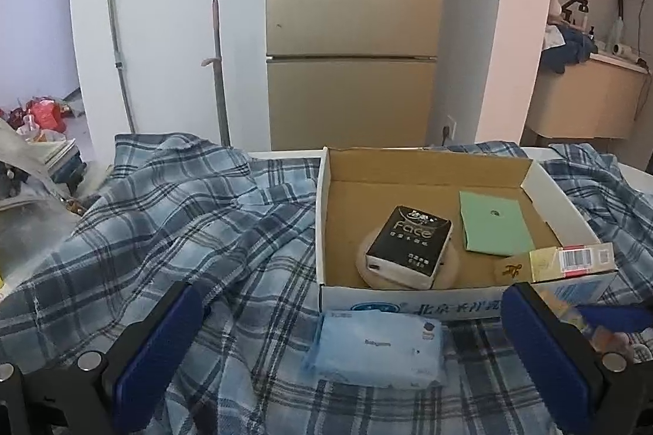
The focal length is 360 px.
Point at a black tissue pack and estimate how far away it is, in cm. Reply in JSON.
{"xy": [414, 239], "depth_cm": 25.4}
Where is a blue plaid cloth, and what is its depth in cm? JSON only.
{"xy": [177, 230], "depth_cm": 27.0}
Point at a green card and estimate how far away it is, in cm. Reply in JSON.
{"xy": [493, 221], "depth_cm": 33.0}
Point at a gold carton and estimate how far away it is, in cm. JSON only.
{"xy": [570, 262], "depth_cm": 22.3}
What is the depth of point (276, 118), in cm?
107.8
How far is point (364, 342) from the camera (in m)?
0.19
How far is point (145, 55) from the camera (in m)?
1.31
